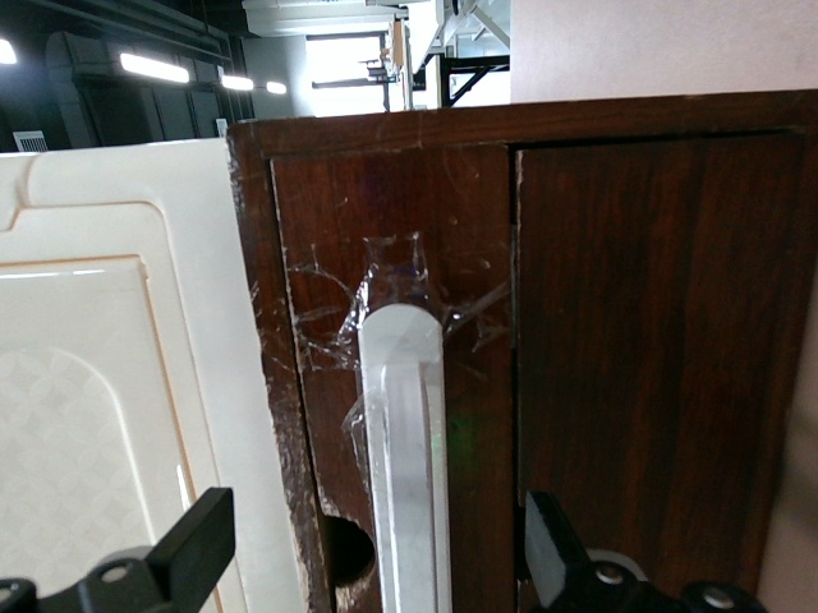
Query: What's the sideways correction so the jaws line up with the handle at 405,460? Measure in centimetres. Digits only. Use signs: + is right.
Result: +1.0
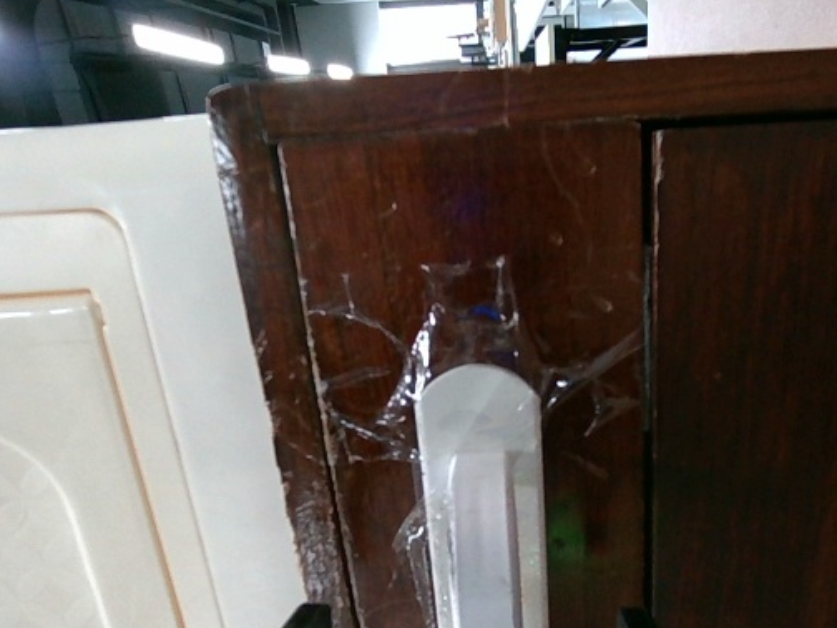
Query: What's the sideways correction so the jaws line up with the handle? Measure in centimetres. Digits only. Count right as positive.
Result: +0.6
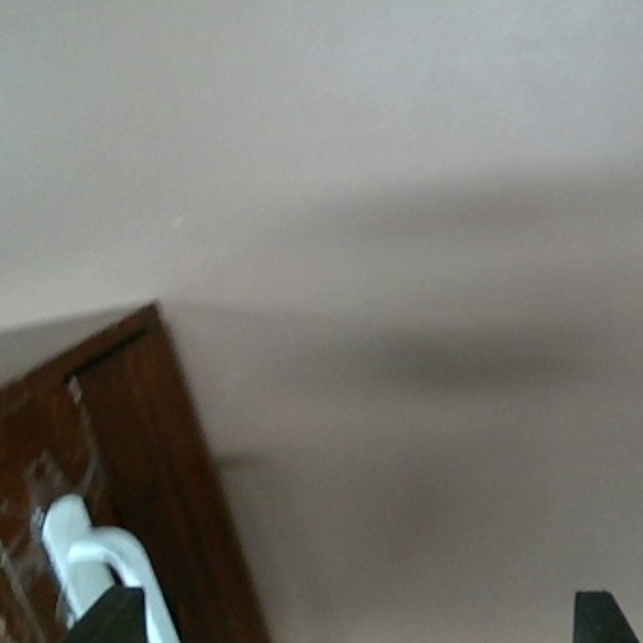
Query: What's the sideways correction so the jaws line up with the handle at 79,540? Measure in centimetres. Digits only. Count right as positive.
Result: -15.2
